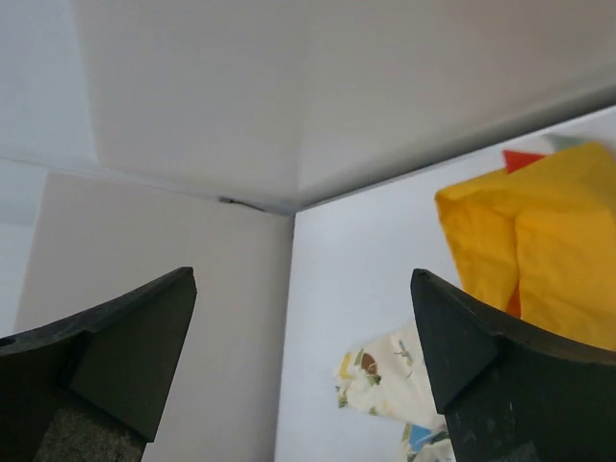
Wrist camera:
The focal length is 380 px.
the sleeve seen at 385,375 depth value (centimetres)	59
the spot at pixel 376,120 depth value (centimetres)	50
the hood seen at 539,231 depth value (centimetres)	42
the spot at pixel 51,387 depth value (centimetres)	7
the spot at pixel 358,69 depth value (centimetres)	39
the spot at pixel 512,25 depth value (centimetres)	31
